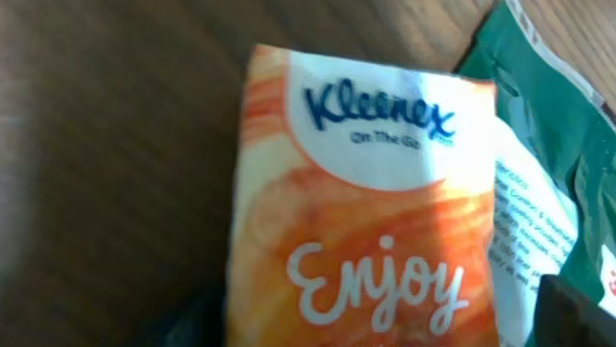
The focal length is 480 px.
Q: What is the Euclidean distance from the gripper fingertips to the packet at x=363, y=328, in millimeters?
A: 20
